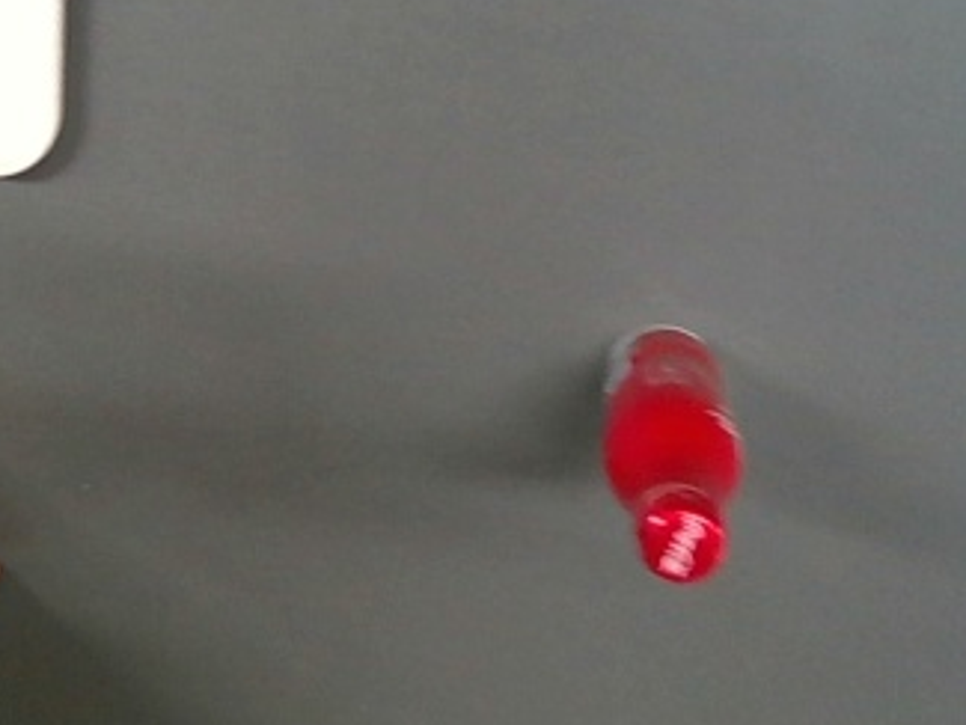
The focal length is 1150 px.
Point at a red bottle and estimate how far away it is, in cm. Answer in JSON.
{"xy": [673, 444], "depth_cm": 41.1}
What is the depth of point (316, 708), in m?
0.631
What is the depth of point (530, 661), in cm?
60.2
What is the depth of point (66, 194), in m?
0.564
